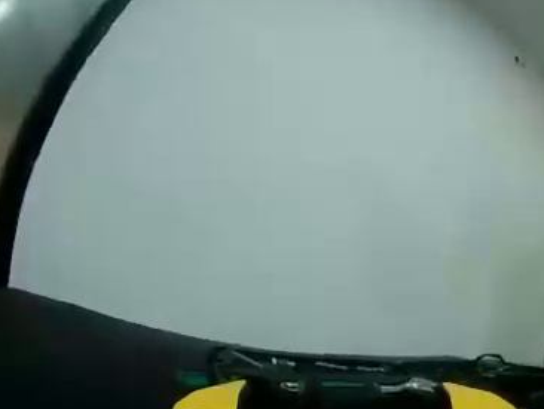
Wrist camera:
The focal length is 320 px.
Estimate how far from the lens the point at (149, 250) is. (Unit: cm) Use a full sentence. The depth of the point at (149, 250) is 62.1 cm.
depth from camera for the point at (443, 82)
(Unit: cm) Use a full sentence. The depth of the point at (443, 82) is 97.0 cm.
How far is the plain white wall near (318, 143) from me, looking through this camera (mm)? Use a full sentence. The z-distance from the camera to the plain white wall near (318, 143) is 772 mm.
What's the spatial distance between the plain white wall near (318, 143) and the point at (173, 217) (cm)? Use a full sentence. Between the plain white wall near (318, 143) and the point at (173, 217), the distance is 38.9 cm.
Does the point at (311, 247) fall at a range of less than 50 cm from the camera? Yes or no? no
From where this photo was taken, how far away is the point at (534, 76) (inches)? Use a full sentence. The point at (534, 76) sits 50.3 in from the camera.
